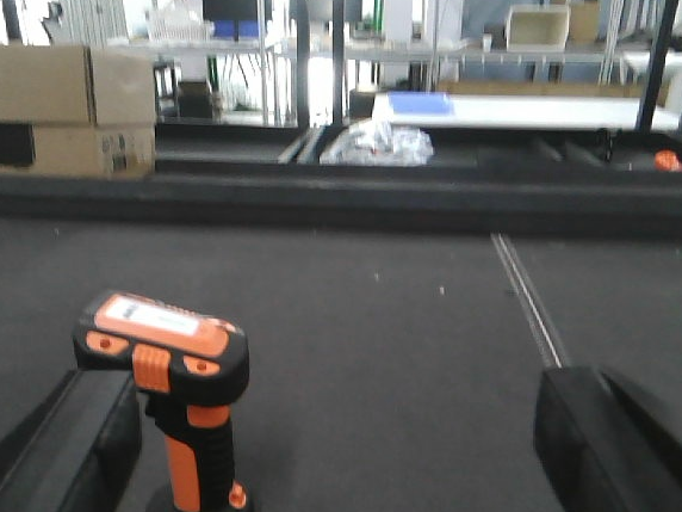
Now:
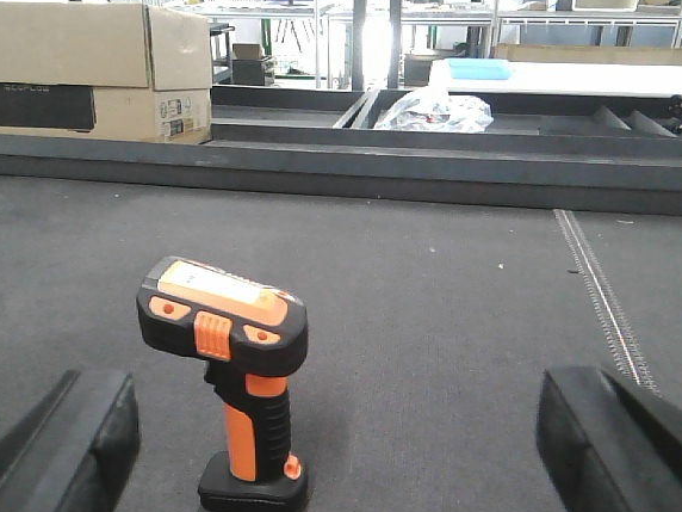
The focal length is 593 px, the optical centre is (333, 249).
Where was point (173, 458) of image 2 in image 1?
hidden
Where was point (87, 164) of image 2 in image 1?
[26, 200]
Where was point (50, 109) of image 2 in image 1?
out of view
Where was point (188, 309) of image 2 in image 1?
[126, 343]
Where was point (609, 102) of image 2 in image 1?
[542, 134]
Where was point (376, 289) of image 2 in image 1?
[322, 316]
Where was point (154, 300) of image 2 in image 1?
[90, 335]
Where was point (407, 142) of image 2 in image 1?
[351, 175]
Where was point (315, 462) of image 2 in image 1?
[261, 490]
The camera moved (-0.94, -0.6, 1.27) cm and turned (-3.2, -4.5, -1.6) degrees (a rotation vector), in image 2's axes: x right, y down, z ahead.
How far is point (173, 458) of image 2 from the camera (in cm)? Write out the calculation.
Same point in image 1: hidden, so can't triangulate
Estimated depth ≈ 47.3 cm
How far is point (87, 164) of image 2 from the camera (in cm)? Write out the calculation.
Same point in image 1: (26, 200)
Lens distortion: small
With the camera's turn undone = (26, 200) rotated by (3.2, 4.5, 1.6) degrees = (83, 161)
Shift in x = 83 - 87 = -4 px, too small to triangulate
Estimated depth ≈ 102.7 cm
